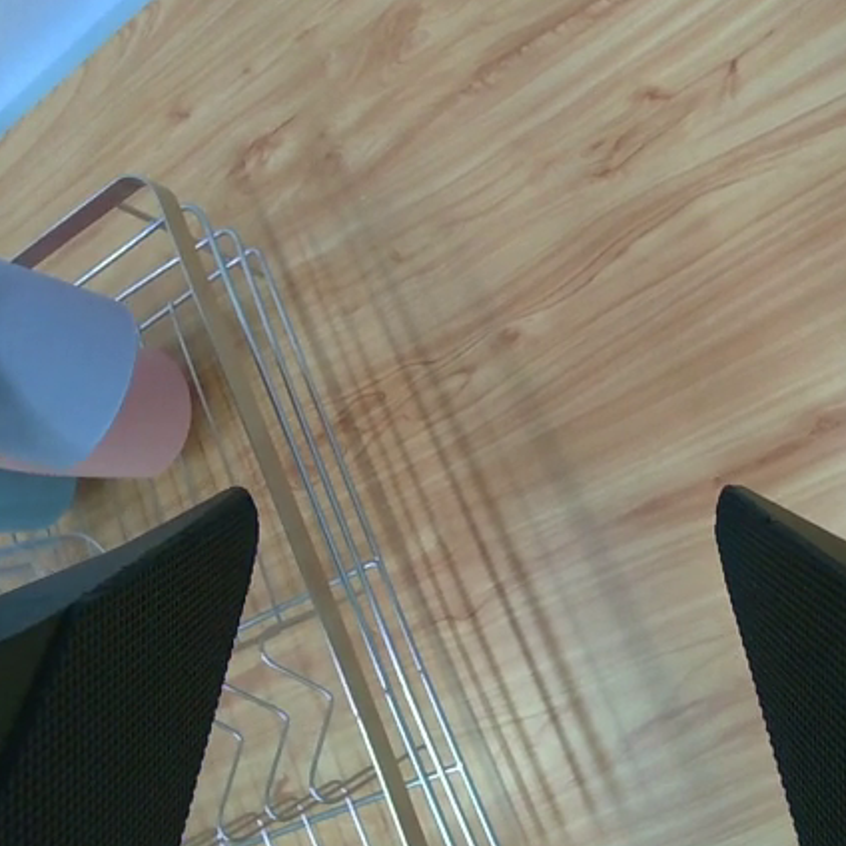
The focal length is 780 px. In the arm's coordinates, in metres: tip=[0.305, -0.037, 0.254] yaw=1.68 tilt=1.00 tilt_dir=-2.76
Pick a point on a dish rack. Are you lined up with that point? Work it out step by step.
Dish rack: pixel (334, 771)
Where the gripper would land if it went straight down: (680, 473)
Offset right in the image ≈ -0.193 m
Offset up in the image ≈ -0.169 m
Image right, in the arm's axes = (cos(yaw), sin(yaw)) = (cos(1.68), sin(1.68)) = (-0.109, 0.994)
Image up, in the arm's axes = (-sin(yaw), cos(yaw)) = (-0.994, -0.109)
Move = offset right × image right + offset up × image up = -0.193 × (-0.109, 0.994) + (-0.169) × (-0.994, -0.109) = (0.189, -0.173) m
Goal = tip + move = (0.305, -0.037) + (0.189, -0.173) = (0.494, -0.210) m
Length of the move = √(0.189² + (-0.173)²) = 0.256 m
Lined up (within 0.02 m)? 0.256 ≥ 0.02, so no
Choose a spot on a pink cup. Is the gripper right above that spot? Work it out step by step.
Pink cup: pixel (144, 441)
Where the gripper would land if it went straight down: (680, 473)
Offset right in the image ≈ -0.279 m
Offset up in the image ≈ 0.015 m
Image right, in the arm's axes = (cos(yaw), sin(yaw)) = (cos(1.68), sin(1.68)) = (-0.109, 0.994)
Image up, in the arm's axes = (-sin(yaw), cos(yaw)) = (-0.994, -0.109)
Move = offset right × image right + offset up × image up = -0.279 × (-0.109, 0.994) + 0.015 × (-0.994, -0.109) = (0.016, -0.279) m
Goal = tip + move = (0.305, -0.037) + (0.016, -0.279) = (0.321, -0.316) m
Length of the move = √(0.016² + (-0.279)²) = 0.279 m
Lined up (within 0.02 m)? 0.279 ≥ 0.02, so no
